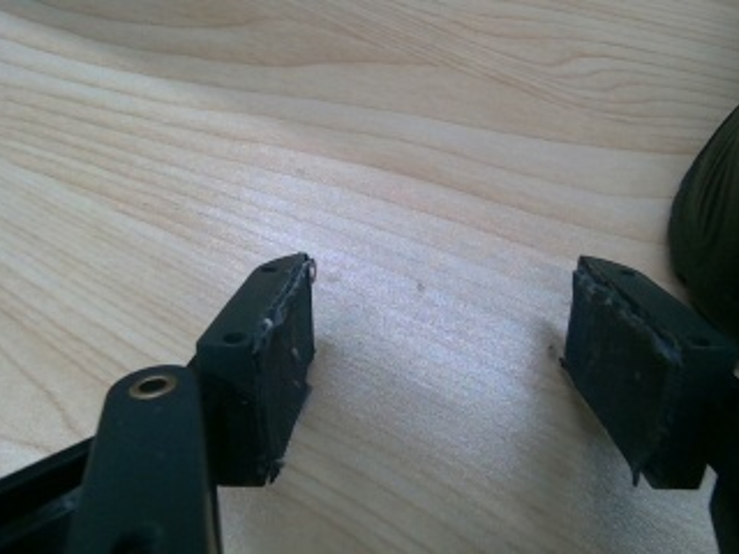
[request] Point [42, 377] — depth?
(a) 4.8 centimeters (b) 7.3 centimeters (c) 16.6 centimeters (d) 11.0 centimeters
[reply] (d)
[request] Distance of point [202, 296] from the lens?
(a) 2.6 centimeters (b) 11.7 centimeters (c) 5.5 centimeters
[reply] (b)
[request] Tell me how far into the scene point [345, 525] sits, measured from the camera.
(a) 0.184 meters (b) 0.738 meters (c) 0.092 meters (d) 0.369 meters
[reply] (c)
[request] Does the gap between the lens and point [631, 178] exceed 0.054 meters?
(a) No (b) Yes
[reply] (b)
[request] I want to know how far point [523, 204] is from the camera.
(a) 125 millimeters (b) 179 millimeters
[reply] (a)
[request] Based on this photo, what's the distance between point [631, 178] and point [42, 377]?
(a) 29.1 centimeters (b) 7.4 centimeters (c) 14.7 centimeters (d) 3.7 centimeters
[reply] (c)
